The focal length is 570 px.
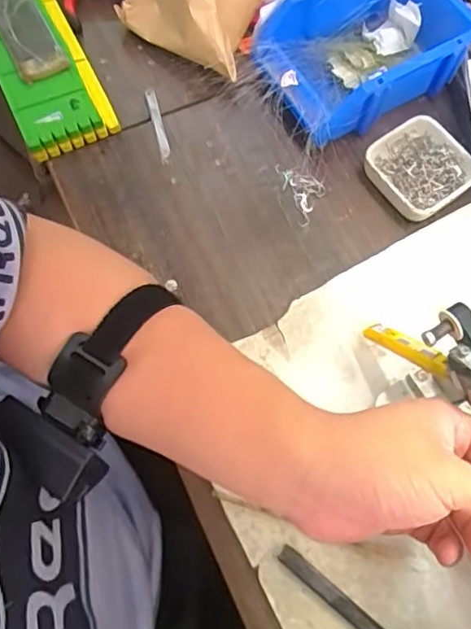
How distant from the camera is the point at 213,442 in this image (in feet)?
1.059

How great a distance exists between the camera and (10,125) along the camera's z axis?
3.083 ft

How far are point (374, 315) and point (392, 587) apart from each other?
0.626 feet

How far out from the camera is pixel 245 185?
0.499 metres

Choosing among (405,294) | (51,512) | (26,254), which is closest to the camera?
(26,254)

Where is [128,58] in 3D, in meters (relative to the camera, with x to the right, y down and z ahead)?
(-0.107, -0.257, 0.545)

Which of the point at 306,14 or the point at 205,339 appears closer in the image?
the point at 205,339

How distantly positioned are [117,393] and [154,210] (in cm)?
20.3

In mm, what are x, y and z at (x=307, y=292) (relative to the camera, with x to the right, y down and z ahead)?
(61, -20, 470)

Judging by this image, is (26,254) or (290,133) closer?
(26,254)

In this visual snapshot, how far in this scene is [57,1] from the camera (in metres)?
0.548

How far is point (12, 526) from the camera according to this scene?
34.0 cm

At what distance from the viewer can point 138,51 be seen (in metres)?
0.542

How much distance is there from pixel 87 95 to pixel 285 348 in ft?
0.937

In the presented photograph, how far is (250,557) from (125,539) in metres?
0.099

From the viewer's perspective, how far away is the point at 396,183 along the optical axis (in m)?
0.481

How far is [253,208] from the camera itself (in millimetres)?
488

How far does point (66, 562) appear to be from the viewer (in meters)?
0.382

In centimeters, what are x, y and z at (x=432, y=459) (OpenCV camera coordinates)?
(10.0, 7.1, 29.0)

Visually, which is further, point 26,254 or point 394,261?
point 394,261

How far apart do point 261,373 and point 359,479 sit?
79mm

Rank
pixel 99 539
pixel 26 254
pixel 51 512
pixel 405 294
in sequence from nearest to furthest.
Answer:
pixel 26 254, pixel 51 512, pixel 99 539, pixel 405 294
